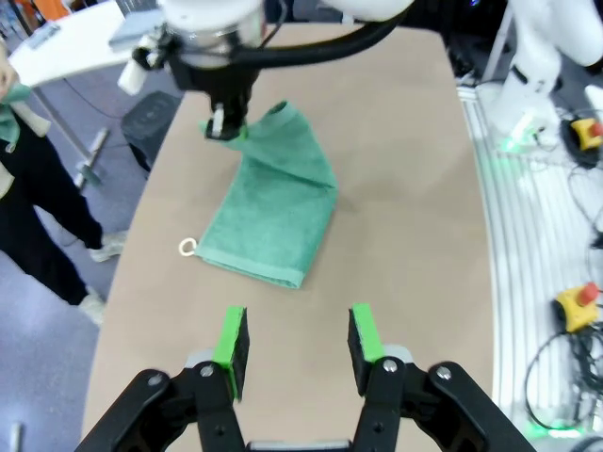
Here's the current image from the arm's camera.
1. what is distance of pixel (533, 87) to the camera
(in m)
Around 0.577 meters.
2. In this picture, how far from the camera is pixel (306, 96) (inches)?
Looks like 25.5 inches.
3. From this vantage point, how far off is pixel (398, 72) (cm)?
Maybe 66.3 centimeters.
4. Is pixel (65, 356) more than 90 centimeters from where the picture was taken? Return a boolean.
true
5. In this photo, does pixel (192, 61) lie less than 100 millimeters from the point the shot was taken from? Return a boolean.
false
